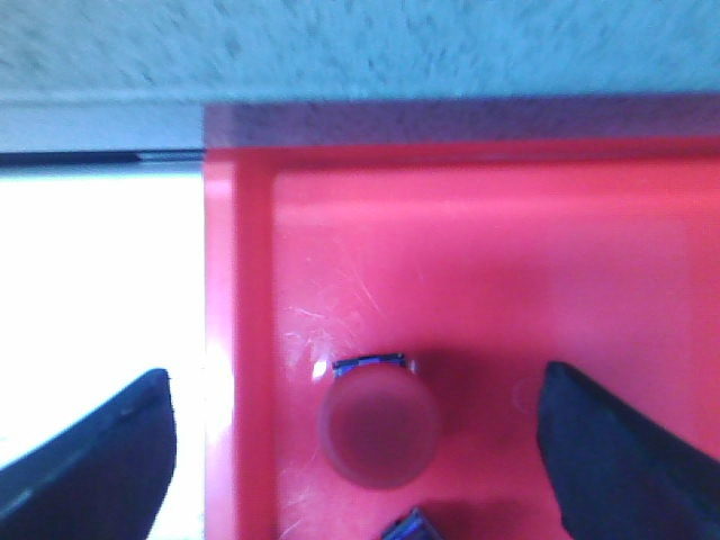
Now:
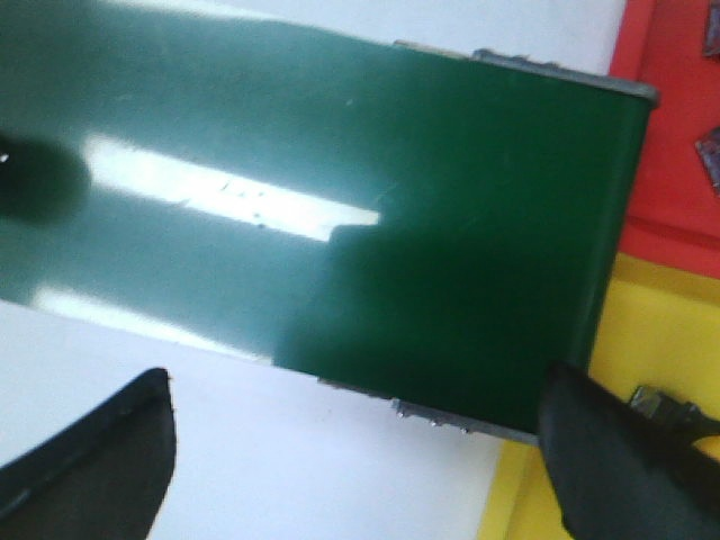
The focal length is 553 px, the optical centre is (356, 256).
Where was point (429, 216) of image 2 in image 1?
out of view
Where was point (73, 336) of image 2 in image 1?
out of view
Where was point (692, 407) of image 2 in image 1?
out of view
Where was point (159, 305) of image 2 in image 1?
out of view
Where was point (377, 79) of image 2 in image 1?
out of view
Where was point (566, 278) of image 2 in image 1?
out of view
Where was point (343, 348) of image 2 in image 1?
out of view
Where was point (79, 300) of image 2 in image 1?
out of view
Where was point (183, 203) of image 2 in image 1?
out of view
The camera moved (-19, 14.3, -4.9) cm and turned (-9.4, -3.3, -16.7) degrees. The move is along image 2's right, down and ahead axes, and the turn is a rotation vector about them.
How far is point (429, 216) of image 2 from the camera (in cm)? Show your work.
Same point in image 1: out of view, so can't triangulate
Depth by eye ≈ 23.4 cm
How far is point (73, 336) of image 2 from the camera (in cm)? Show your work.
Same point in image 1: out of view, so can't triangulate
Depth by eye ≈ 31.3 cm
